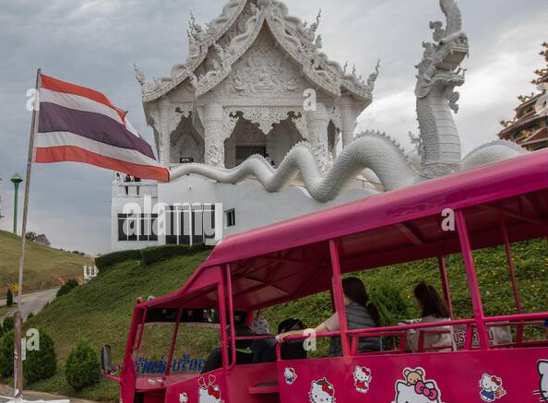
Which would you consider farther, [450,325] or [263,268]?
[263,268]

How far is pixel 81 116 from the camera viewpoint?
5503mm

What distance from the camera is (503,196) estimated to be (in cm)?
410

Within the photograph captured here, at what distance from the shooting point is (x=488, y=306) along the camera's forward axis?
35.8ft

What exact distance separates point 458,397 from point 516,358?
44 cm

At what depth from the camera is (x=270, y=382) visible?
5.33 metres

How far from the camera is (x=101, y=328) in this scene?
1886 cm

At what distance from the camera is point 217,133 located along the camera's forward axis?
28.6 m

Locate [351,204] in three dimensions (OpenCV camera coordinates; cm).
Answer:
(61, 4, 487)

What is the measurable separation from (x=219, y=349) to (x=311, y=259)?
1344 mm

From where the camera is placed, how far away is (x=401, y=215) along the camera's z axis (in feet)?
14.4

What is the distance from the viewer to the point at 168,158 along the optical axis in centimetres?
2983

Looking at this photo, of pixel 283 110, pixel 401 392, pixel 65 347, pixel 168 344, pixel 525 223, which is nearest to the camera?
pixel 401 392

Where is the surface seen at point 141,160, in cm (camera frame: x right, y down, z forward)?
(-151, -47, 621)

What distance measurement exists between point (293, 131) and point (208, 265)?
96.0ft

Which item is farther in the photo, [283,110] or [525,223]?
[283,110]

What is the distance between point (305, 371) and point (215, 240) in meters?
21.1

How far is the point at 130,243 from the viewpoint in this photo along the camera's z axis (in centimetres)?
2744

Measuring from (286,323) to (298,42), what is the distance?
26.2m

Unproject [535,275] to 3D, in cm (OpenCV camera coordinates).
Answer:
(492, 149, 1171)

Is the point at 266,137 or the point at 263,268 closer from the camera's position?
the point at 263,268

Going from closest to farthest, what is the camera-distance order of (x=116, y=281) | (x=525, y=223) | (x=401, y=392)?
(x=401, y=392) → (x=525, y=223) → (x=116, y=281)

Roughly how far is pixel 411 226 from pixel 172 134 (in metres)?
29.9
